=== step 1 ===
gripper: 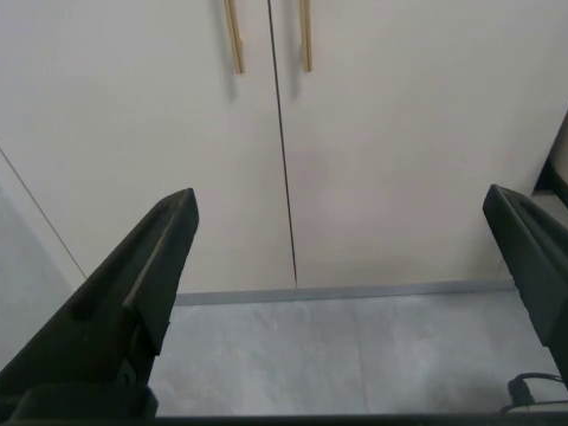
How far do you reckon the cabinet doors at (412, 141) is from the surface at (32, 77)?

48.0 cm

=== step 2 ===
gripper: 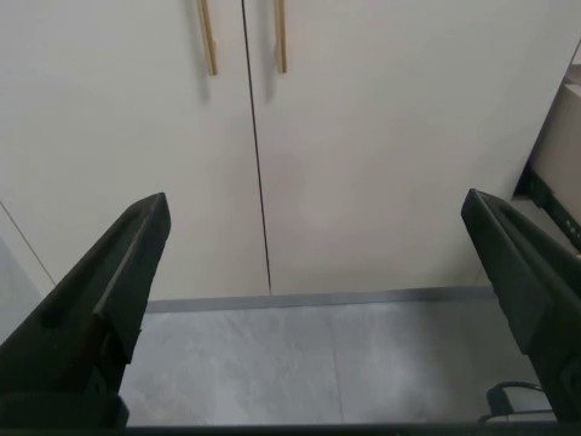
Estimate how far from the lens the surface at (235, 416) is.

68.9 cm

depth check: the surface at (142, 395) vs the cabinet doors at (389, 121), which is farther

the surface at (142, 395)

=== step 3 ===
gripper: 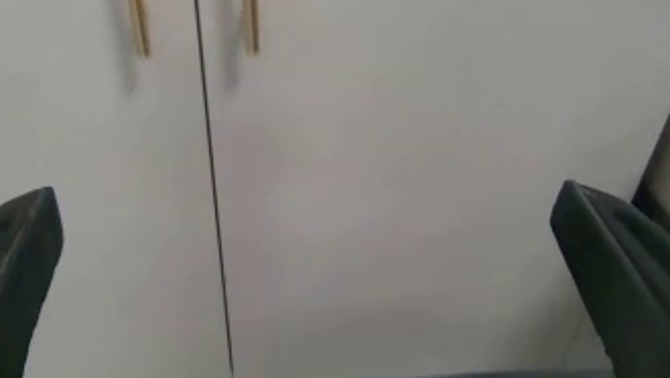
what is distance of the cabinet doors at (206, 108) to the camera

53.0 cm

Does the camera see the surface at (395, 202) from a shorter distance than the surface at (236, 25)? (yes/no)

no

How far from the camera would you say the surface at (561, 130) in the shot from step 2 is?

53.1 cm

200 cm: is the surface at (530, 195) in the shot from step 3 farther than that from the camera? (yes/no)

no

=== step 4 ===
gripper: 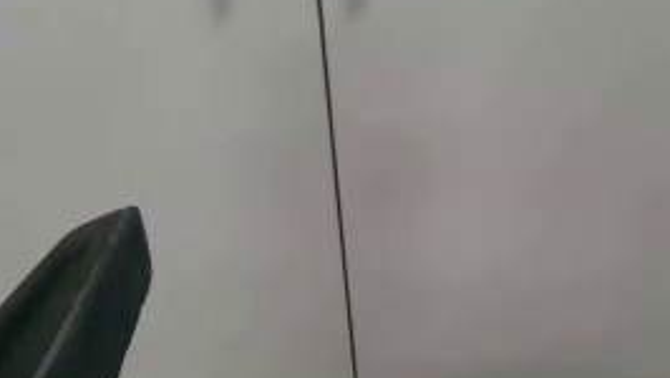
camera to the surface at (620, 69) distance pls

52.3 cm

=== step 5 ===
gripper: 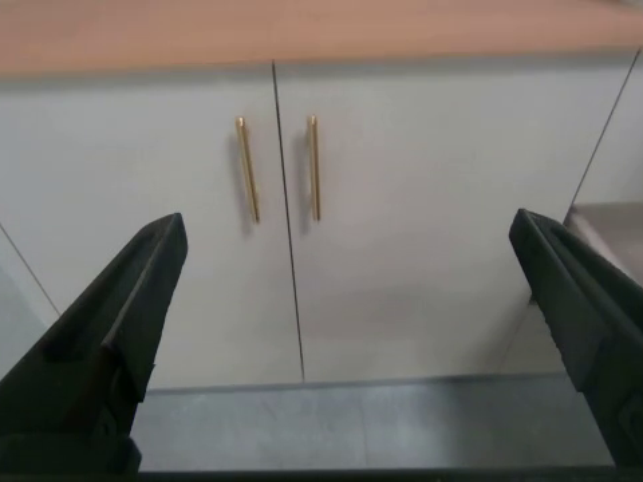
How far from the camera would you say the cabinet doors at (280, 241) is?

61.2 cm

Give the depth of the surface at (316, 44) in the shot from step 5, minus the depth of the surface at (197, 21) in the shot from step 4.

-7.5 cm

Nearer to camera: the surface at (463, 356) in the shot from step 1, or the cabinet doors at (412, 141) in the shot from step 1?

the cabinet doors at (412, 141) in the shot from step 1

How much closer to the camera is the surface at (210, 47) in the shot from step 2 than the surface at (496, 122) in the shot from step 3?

16.5 cm

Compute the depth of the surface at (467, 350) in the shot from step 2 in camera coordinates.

77.7 cm

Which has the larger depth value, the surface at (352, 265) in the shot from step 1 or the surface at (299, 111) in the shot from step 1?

the surface at (352, 265) in the shot from step 1

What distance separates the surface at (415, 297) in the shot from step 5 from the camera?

71.8 cm

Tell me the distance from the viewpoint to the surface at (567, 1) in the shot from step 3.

52.1 cm

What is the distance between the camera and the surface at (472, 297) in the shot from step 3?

72.0 cm

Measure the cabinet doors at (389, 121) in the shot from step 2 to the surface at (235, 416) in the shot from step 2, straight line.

55.5 cm

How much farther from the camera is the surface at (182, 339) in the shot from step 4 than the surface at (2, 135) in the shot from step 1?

14.8 cm

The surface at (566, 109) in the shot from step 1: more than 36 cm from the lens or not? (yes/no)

yes

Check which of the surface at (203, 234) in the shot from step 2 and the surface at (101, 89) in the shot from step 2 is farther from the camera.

the surface at (203, 234) in the shot from step 2

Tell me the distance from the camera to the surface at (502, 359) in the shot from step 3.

79.5 cm

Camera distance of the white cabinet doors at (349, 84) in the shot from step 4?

53.0 cm

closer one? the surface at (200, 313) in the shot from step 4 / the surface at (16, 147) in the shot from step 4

the surface at (16, 147) in the shot from step 4

